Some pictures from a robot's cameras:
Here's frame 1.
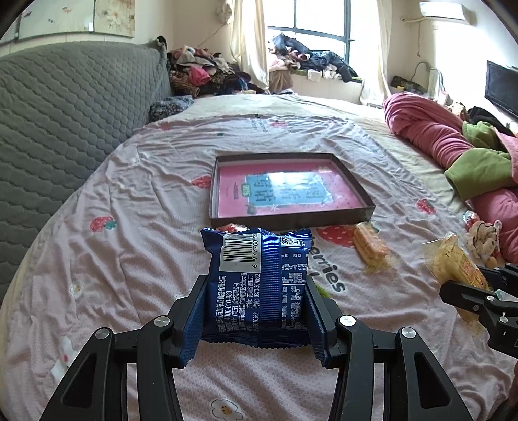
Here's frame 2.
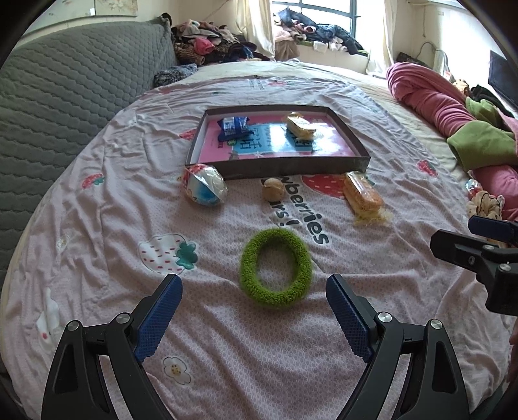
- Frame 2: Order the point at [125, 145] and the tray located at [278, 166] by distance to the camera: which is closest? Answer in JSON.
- {"result": "tray located at [278, 166]"}
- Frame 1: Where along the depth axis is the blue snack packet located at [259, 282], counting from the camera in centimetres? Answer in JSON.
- {"result_cm": 10.4}
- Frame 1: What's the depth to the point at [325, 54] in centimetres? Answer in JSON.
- {"result_cm": 226.0}
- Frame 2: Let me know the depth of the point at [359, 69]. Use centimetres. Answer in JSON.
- {"result_cm": 196.1}
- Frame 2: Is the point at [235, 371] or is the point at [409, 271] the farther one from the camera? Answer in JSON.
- {"result": "point at [409, 271]"}
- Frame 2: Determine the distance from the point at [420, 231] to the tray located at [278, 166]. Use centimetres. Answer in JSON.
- {"result_cm": 23.4}
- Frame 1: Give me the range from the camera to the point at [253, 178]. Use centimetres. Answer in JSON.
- {"result_cm": 47.6}
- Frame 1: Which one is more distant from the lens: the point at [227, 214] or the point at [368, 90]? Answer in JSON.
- {"result": "point at [368, 90]"}
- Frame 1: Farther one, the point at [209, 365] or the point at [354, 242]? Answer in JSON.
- {"result": "point at [354, 242]"}
